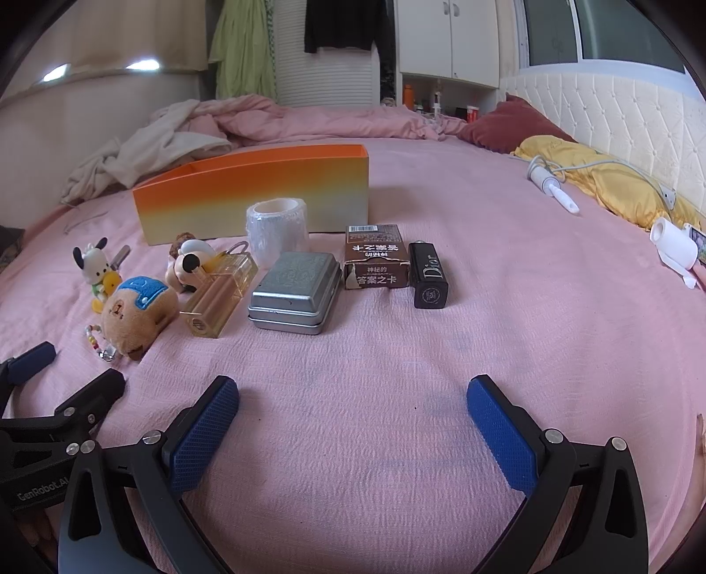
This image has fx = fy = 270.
[request] Would a 0.03 m slot accommodate the dull metal tin widthwise? Answer yes or no.
[reply] No
[request] width of the black lipstick? Answer in metres. Reply in plain English.
[reply] The width of the black lipstick is 0.019 m.
[request] The brown card box or the dull metal tin, farther from camera? Reply in plain English.
[reply] Of the brown card box and the dull metal tin, the one with the larger depth is the brown card box.
[request] Which is farther from the spot the photo was taken from, the black lipstick or the crinkled pink bed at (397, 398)? Reply in plain English.
[reply] Between the black lipstick and the crinkled pink bed, the one lying at greater depth is the black lipstick.
